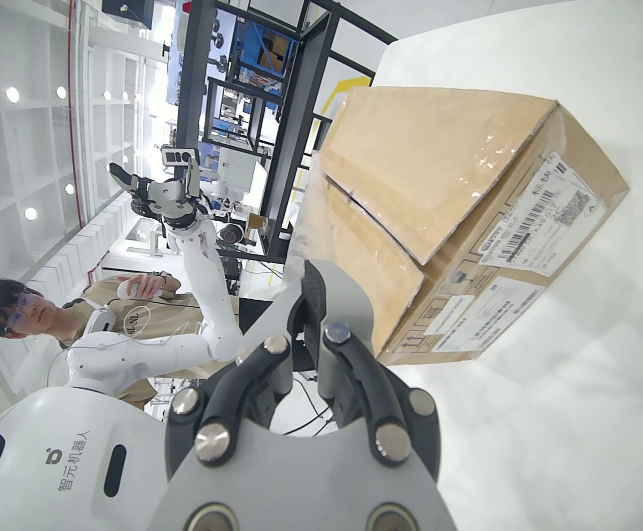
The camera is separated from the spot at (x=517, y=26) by 27.6 cm.
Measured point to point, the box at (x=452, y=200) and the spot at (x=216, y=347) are 62.3 cm apart.
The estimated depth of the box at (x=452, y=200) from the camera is 17.2 cm.
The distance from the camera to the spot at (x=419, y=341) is 23.1 cm.
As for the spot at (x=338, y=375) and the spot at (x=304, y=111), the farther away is the spot at (x=304, y=111).
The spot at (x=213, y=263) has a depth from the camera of 56.9 cm.
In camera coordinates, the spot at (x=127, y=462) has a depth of 33.6 cm.
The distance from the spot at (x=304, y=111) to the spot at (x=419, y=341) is 74.4 cm.
